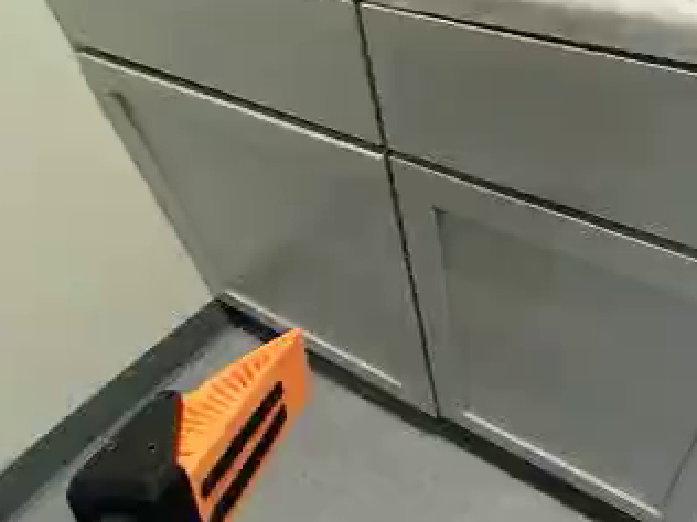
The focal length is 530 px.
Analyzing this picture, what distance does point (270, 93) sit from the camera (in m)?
0.65

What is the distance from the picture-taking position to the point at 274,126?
67.7 centimetres

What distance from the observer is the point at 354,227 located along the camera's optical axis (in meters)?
0.72

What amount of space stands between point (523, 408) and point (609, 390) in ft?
0.63

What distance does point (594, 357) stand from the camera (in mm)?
573

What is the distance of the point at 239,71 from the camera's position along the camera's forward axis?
2.176 ft

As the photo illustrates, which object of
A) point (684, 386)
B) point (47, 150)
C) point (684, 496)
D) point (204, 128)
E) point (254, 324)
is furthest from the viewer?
point (254, 324)

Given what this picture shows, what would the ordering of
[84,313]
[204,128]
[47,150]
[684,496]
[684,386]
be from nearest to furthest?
[684,386]
[684,496]
[204,128]
[47,150]
[84,313]

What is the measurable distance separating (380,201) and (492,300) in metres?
0.18

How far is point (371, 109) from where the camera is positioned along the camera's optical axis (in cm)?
54.5

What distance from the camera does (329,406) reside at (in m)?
1.16

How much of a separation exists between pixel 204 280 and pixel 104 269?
0.672 ft

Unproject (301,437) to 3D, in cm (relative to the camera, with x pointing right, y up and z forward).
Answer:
(-8.2, -34.2, 112.5)

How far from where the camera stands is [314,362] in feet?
4.08

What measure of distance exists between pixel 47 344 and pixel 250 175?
1.877 feet

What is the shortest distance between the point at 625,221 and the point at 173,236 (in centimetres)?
99.9

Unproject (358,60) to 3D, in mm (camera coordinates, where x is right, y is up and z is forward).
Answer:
(9, 191, 511)

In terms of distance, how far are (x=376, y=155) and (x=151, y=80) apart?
0.41 meters

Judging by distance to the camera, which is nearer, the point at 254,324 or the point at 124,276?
the point at 124,276

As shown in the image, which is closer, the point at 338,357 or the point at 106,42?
the point at 106,42

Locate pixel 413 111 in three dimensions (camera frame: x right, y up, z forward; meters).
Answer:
(0.060, 0.143, 0.503)

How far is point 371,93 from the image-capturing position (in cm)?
53.0

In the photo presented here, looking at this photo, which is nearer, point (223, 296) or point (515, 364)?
point (515, 364)
